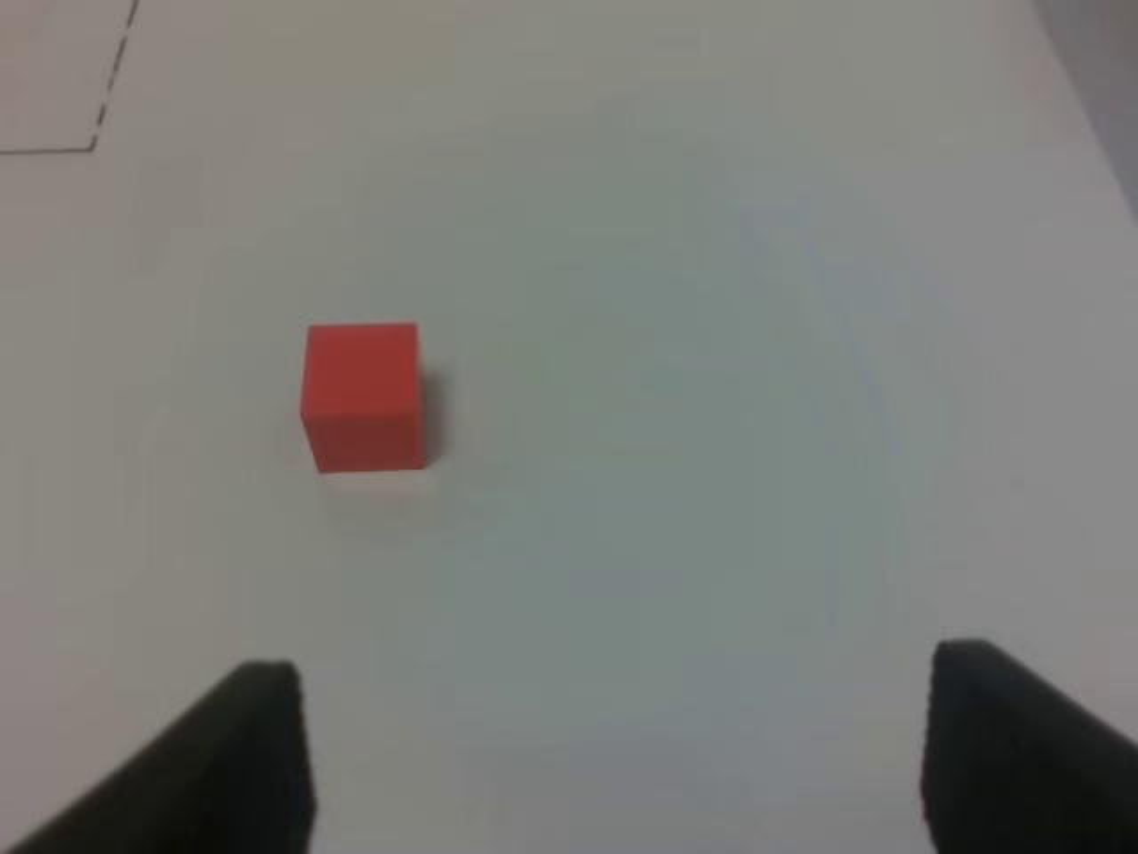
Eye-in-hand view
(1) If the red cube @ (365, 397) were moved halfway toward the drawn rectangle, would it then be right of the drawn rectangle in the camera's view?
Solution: yes
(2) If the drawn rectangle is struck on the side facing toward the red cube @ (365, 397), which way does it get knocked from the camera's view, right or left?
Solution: left
